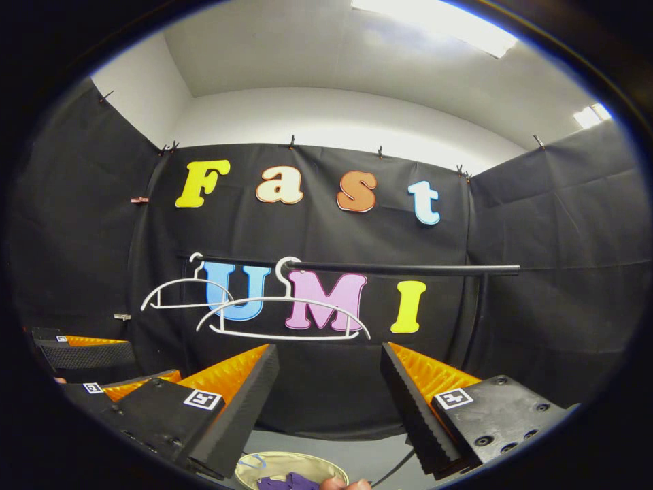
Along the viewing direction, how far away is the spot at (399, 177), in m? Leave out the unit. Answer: 1.077
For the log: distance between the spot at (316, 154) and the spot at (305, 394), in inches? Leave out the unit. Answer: 54.2
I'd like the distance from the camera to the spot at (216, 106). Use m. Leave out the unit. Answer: 1.175
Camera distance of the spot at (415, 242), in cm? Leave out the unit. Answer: 101.6
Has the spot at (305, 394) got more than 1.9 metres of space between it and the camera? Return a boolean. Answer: false
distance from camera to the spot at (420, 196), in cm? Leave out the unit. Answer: 106.3
